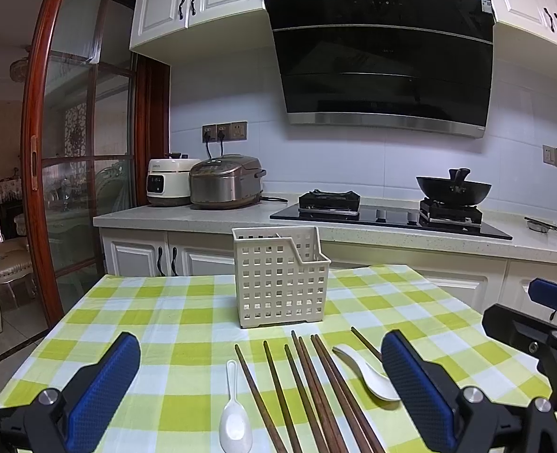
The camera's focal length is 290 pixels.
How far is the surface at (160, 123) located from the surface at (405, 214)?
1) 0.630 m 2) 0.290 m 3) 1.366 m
3)
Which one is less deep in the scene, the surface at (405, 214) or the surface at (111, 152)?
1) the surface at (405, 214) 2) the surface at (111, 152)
1)
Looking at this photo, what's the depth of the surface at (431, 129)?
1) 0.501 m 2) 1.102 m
2)
